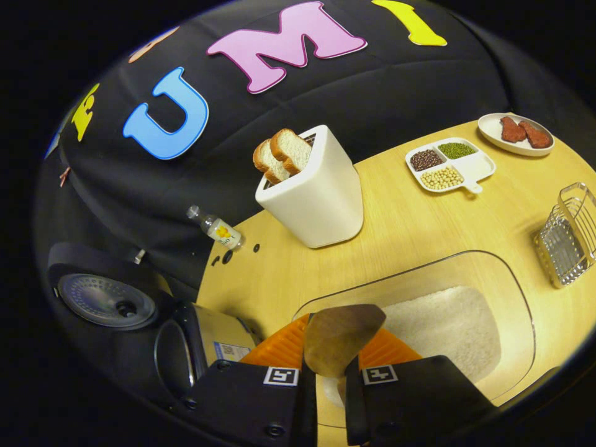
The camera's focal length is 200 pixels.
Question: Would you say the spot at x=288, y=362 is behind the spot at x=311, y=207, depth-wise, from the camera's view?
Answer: no

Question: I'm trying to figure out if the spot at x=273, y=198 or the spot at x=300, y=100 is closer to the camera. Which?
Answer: the spot at x=273, y=198

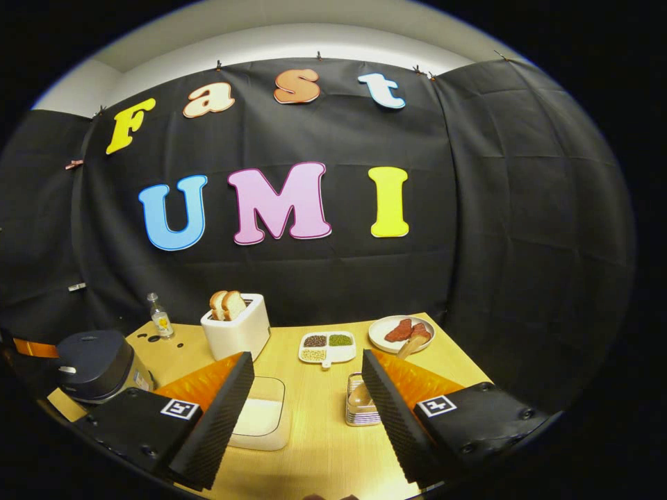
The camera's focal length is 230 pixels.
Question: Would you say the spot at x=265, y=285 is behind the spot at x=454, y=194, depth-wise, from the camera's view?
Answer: no

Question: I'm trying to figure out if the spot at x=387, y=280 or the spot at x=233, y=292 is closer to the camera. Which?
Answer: the spot at x=233, y=292

